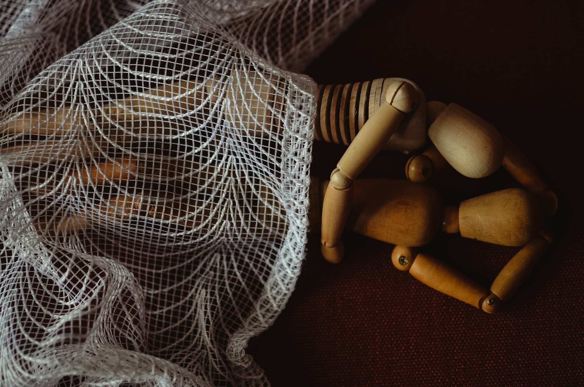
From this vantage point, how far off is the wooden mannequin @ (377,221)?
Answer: Roughly 32.3 centimeters.
